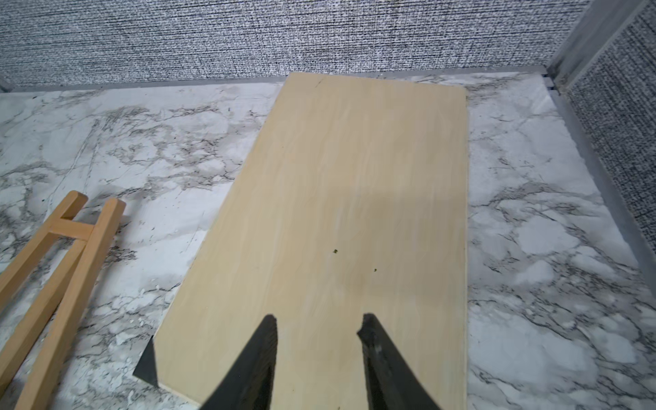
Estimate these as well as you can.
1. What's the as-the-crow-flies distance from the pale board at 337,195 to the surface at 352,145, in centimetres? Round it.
That's roughly 8 centimeters.
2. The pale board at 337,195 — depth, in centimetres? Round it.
The camera is 30 centimeters from the pale board at 337,195.
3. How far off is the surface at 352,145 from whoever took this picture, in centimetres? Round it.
The camera is 34 centimeters from the surface at 352,145.
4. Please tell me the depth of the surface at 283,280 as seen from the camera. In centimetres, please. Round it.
About 26 centimeters.
